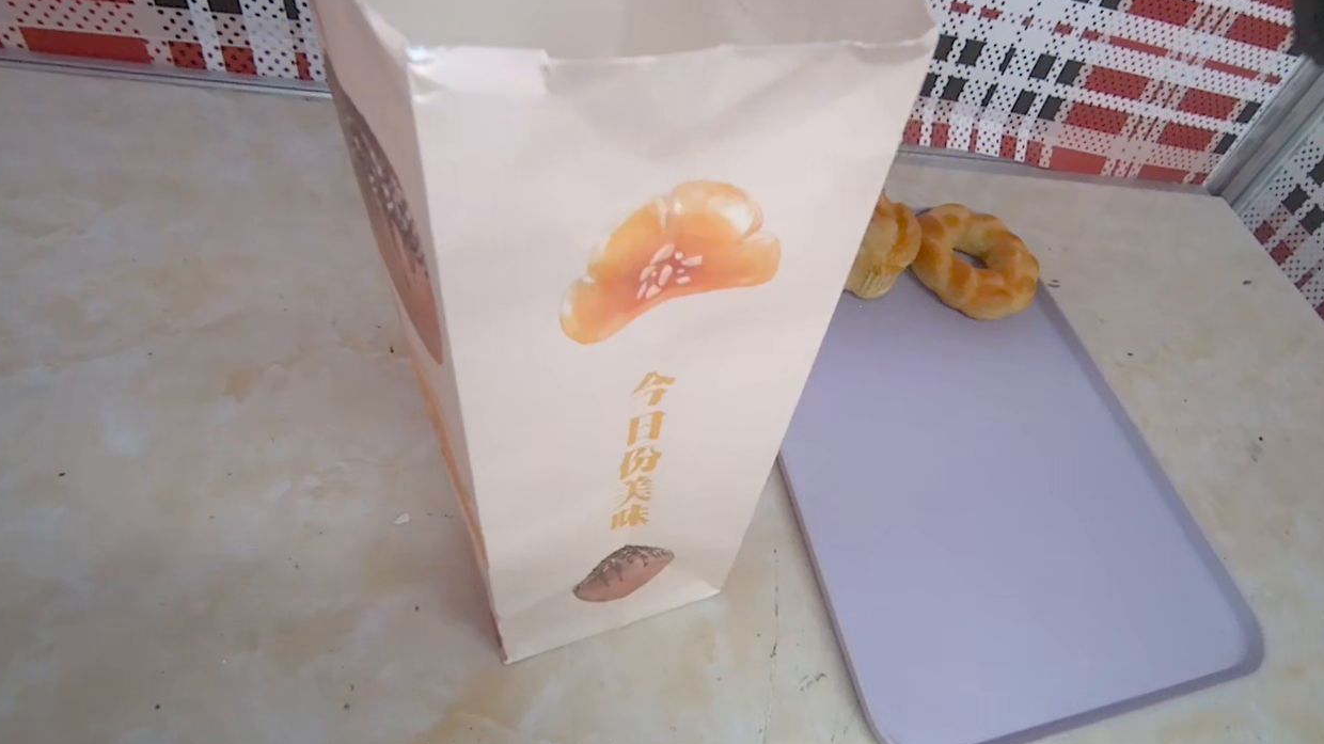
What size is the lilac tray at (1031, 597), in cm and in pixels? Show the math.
True size: about 28.3 cm
Edge pixels: (938, 301), (1078, 723)
Apparent size = sqrt((1078 - 938)^2 + (723 - 301)^2) = 445 px
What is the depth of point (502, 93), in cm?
12.3
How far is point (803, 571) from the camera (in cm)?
38.7
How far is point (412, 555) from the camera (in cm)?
33.8
